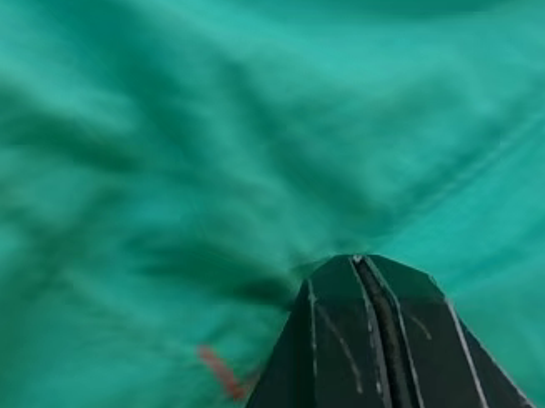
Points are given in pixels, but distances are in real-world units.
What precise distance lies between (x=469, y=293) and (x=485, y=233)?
0.010 metres

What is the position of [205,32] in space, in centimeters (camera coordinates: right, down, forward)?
(-0.8, -2.2, 8.4)

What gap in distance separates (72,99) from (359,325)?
0.138 feet

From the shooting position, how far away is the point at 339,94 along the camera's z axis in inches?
3.64

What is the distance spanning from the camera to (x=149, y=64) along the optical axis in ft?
0.266

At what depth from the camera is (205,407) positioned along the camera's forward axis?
8.3 cm

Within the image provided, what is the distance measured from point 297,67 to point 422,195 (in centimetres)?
2.7

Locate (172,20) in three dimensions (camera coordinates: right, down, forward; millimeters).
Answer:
(-12, -23, 82)

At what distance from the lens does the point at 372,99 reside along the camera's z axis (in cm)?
9.5

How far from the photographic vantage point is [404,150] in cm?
9.7

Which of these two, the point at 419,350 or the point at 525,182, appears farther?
the point at 525,182

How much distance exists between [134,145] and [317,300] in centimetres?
3.0

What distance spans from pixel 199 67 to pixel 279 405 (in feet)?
0.140

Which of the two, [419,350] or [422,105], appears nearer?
[419,350]

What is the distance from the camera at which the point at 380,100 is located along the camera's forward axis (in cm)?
9.6

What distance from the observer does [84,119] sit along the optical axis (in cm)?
7.8

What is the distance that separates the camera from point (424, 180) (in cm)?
9.9

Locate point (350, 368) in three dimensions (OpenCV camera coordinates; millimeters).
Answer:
(8, 17, 66)

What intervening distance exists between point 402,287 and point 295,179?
0.022 m

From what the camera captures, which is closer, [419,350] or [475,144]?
[419,350]

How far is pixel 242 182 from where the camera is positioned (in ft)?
0.286
